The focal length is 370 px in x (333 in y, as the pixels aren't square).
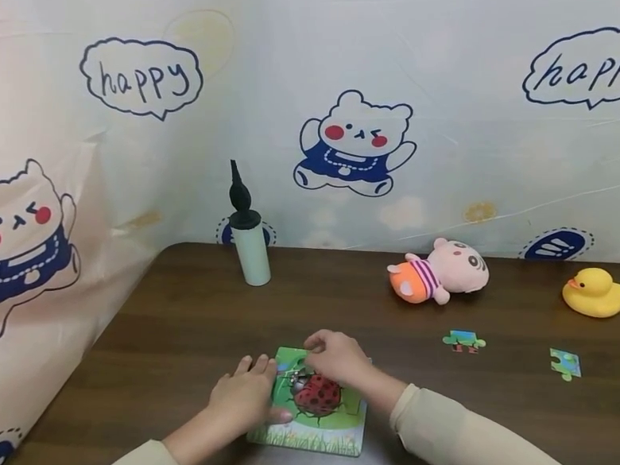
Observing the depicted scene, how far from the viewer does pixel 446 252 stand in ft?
2.184

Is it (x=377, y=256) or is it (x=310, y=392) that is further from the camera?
(x=377, y=256)

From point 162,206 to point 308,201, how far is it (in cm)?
27.1

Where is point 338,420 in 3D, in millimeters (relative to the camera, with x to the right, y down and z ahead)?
(39, 280, 504)

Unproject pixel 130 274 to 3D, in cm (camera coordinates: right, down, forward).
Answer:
(-32.8, 8.6, 74.3)

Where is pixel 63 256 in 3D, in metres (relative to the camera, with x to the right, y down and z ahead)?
(-0.332, 0.035, 0.559)

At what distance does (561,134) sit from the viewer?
1.705 ft

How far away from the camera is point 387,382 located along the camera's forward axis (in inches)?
16.45

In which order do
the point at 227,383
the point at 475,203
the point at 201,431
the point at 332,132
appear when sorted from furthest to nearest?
the point at 475,203 > the point at 332,132 > the point at 227,383 > the point at 201,431

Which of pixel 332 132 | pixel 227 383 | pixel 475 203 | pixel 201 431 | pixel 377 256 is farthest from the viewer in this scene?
pixel 377 256

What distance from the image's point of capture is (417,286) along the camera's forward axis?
630 mm

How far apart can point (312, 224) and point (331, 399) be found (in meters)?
0.366

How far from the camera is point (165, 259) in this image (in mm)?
846

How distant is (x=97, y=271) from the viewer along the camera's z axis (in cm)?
65.7

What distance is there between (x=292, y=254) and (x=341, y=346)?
1.218 feet

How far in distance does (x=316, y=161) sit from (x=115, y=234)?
39.7 cm

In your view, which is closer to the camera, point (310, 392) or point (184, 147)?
point (310, 392)

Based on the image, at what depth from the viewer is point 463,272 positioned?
0.634 metres

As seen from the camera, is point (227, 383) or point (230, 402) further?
point (227, 383)

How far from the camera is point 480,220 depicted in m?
0.674

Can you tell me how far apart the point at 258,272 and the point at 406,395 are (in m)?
0.397

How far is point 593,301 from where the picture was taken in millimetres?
600

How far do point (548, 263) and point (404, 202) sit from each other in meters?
0.380
